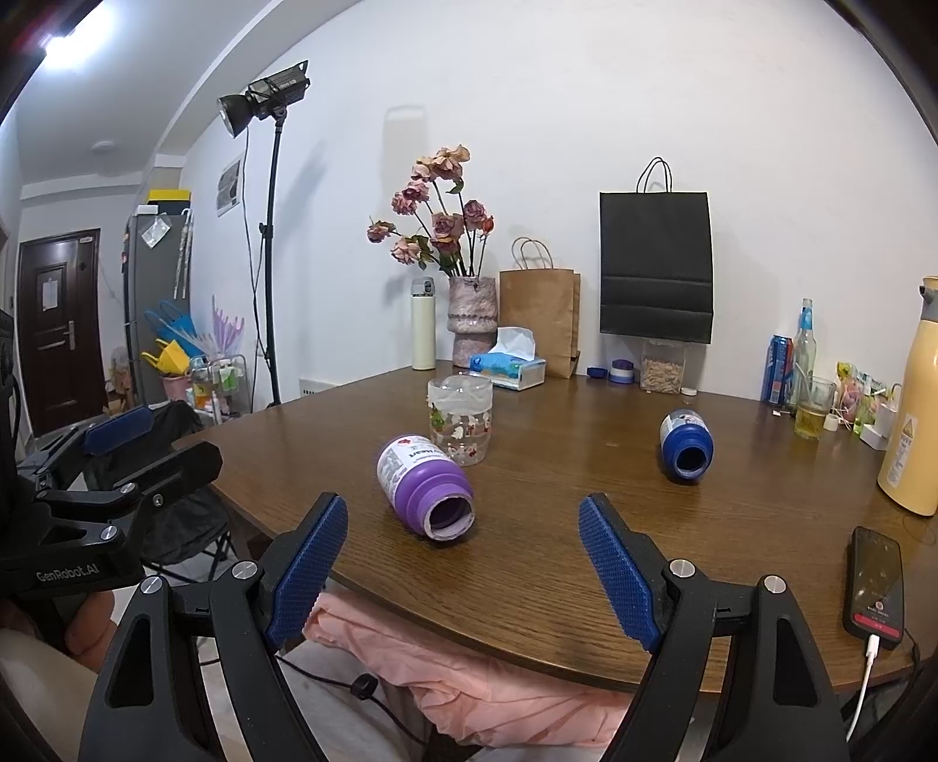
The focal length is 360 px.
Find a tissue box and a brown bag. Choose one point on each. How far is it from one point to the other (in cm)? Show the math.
Tissue box: at (509, 371), depth: about 71.9 cm
Brown bag: at (539, 300), depth: about 85.4 cm
Difference across the image: about 21.0 cm
Depth difference = 85.4 - 71.9 = 13.5 cm
Total distance = sqrt(difference across the image^2 + depth difference^2) = sqrt(21.0^2 + 13.5^2) = 25.0 cm
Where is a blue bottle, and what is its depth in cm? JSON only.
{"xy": [685, 435], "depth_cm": 33.2}
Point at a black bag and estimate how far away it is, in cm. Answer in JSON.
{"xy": [656, 249], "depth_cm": 62.5}
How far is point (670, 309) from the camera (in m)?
0.636
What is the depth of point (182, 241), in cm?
192.5
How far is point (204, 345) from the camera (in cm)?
189.9
